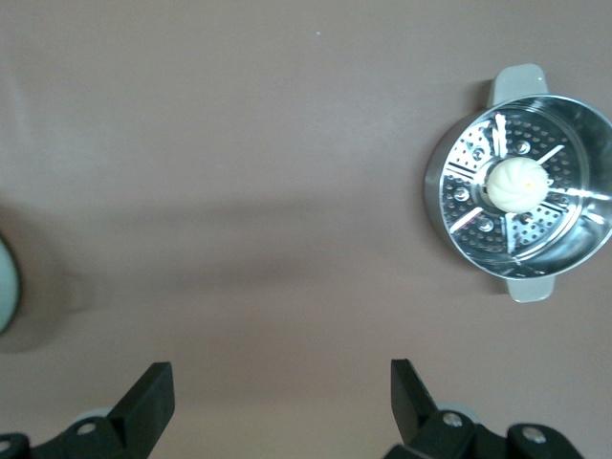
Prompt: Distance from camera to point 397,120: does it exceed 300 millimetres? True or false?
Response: True.

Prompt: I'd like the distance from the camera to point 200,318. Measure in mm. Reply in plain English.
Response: Looks like 603 millimetres.

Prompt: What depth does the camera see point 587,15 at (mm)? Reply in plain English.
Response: Looks like 493 millimetres.

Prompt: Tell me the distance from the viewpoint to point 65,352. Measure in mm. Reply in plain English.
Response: Around 625 millimetres.

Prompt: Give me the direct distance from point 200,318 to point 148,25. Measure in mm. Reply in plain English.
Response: Looks like 447 millimetres.

